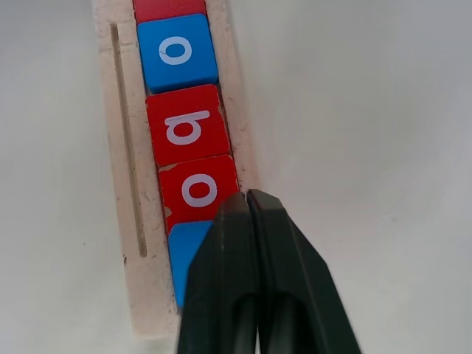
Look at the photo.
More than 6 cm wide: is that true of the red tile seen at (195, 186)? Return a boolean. False
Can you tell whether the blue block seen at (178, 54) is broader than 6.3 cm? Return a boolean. False
